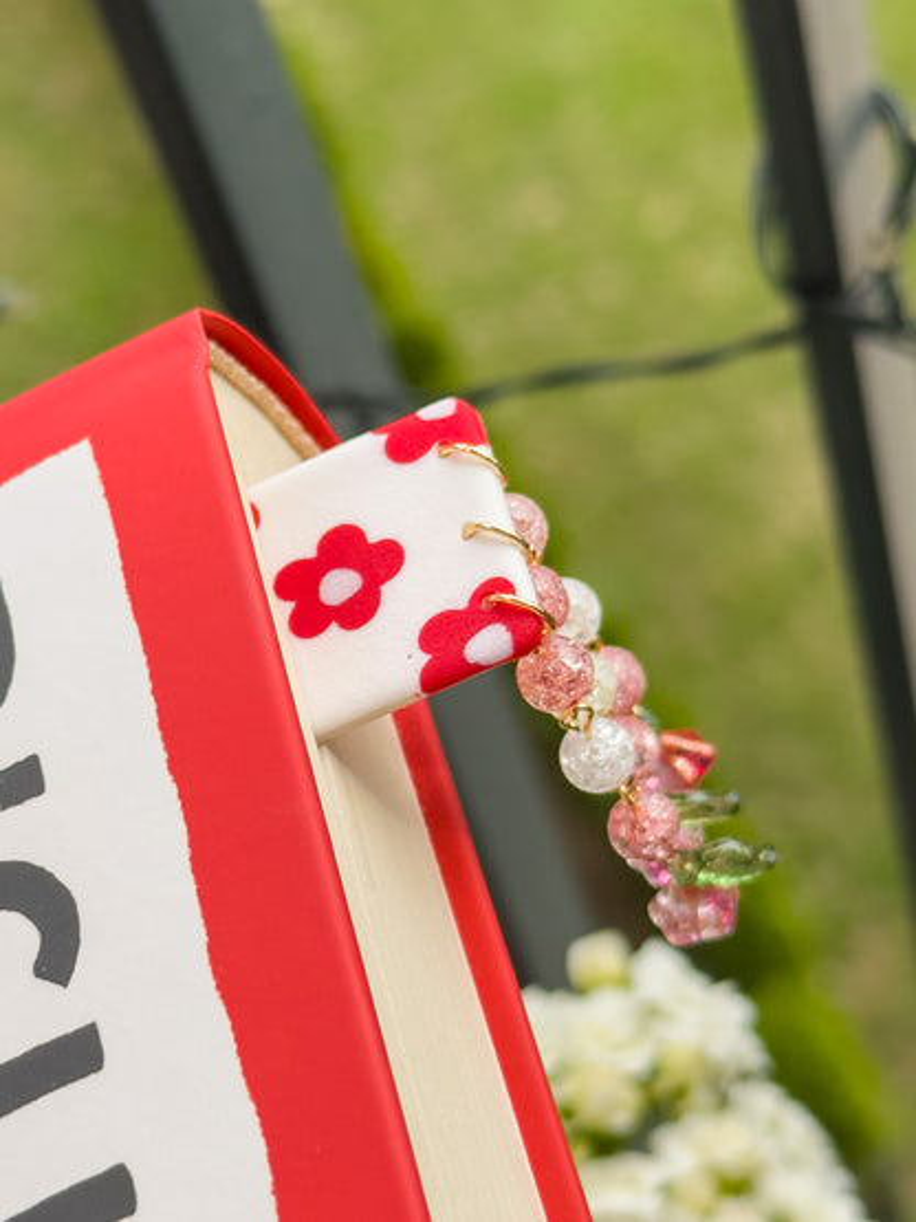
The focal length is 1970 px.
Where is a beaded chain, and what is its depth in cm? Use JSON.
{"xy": [630, 758], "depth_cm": 20.7}
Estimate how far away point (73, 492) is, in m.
0.19
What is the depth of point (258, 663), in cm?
18.0
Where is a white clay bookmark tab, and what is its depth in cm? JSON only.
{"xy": [395, 566], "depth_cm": 19.4}
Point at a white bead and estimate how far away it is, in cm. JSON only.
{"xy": [597, 756], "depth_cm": 20.5}
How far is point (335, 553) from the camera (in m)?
0.20
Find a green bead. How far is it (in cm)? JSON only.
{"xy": [723, 864], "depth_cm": 21.4}
